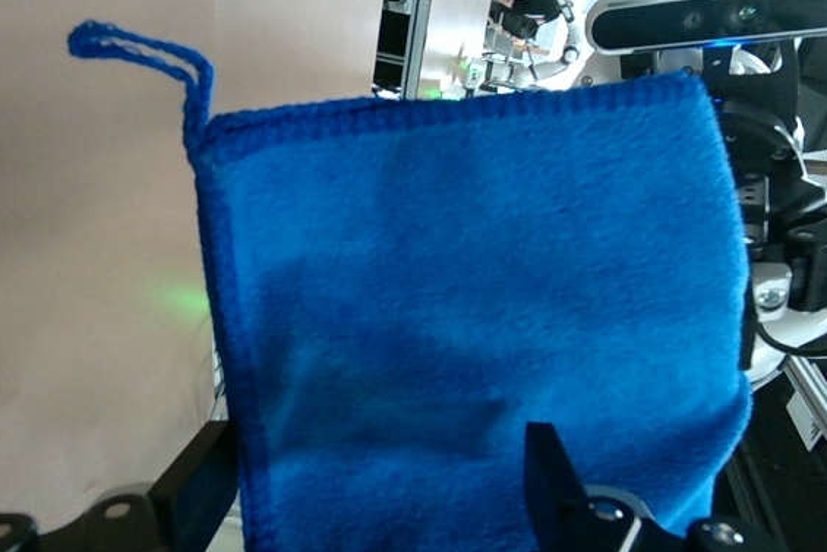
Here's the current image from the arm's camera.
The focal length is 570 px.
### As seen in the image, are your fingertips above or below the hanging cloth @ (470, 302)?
below

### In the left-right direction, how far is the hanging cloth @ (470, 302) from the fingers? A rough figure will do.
25 millimeters right

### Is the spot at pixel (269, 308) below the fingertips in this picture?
no

